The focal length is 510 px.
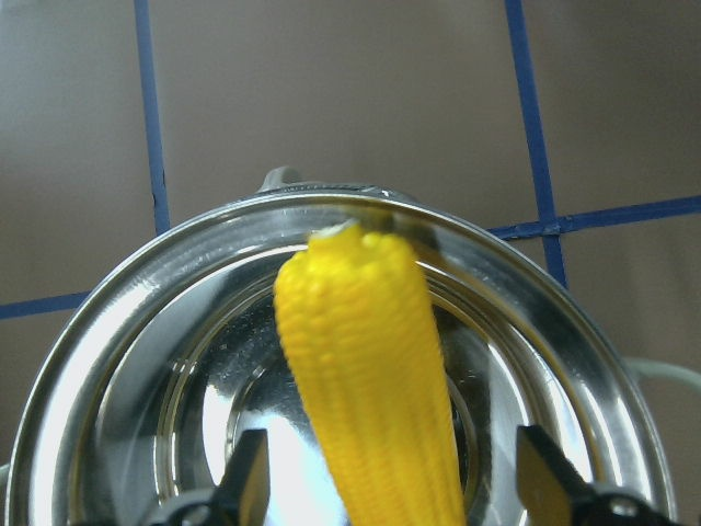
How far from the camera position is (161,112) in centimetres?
33.5

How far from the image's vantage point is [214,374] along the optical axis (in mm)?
257

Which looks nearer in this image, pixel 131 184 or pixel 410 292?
pixel 410 292

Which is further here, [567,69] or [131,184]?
[131,184]

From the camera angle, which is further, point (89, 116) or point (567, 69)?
point (89, 116)

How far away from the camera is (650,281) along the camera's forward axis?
0.961ft

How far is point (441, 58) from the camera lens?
31.6cm

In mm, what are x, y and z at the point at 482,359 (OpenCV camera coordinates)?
(62, 45, 240)

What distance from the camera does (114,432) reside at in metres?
0.213

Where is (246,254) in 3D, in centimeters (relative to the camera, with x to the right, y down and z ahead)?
(-4.1, -0.4, 20.0)

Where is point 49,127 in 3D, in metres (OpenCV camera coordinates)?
(-0.205, -0.093, 0.344)

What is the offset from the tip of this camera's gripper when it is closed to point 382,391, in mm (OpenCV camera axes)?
(-2, -14, 14)

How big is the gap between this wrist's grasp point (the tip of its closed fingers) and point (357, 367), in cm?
2.7

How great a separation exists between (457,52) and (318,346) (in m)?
0.229

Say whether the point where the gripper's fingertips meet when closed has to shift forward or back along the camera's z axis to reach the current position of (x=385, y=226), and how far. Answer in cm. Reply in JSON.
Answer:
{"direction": "forward", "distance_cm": 2.3}

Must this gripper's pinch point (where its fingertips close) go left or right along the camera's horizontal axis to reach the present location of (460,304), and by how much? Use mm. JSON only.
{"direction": "right", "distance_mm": 35}

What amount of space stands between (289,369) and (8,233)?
22.4 centimetres

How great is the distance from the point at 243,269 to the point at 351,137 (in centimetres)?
14.0

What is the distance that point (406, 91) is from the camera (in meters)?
0.317

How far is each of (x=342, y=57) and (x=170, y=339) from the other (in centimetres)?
20.7

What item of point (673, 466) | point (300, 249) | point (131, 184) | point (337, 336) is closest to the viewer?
point (337, 336)

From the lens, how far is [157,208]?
1.084 ft

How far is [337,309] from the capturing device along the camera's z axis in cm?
16.6

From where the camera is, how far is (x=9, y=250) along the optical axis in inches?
13.41

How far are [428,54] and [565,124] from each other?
0.094 m

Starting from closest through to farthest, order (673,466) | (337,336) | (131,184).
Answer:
(337,336) → (673,466) → (131,184)

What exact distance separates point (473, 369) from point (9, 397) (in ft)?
0.986
